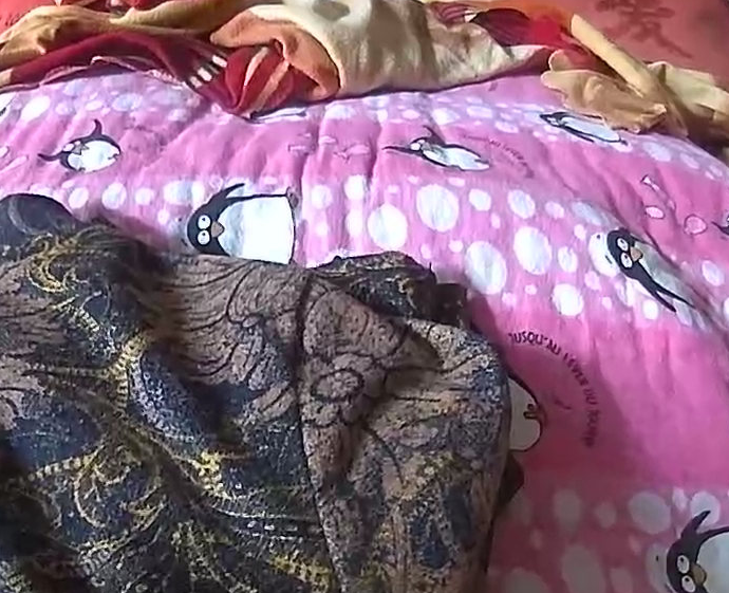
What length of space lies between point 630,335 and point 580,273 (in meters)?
0.03

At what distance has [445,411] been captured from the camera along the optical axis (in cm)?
18.1

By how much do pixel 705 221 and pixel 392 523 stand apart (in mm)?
285

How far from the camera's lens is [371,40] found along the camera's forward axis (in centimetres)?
39.2

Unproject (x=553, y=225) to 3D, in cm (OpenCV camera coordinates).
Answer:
(8.5, -3.5, 28.7)

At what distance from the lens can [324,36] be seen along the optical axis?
0.38 meters

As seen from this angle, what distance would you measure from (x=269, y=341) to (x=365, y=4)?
11.95 inches

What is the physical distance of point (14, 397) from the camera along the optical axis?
0.611ft

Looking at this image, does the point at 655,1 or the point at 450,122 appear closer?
the point at 450,122

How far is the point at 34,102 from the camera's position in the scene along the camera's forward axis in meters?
0.37

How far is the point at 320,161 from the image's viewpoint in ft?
1.04

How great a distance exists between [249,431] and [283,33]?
294 mm

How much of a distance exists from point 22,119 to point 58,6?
0.12m

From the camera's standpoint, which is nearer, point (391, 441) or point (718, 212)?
point (391, 441)

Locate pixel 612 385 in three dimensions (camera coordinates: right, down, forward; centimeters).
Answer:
(10.1, 3.1, 25.0)

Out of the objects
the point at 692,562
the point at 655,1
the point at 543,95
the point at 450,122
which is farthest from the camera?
the point at 655,1

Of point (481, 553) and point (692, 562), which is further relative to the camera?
point (692, 562)

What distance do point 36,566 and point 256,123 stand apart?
0.903ft

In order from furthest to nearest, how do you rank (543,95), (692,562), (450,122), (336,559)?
(543,95), (450,122), (692,562), (336,559)

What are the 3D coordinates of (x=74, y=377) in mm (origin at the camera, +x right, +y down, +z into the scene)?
(-92, 23, 192)

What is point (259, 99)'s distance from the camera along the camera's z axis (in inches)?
14.88

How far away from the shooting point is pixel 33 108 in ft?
1.20

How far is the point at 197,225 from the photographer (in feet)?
0.95
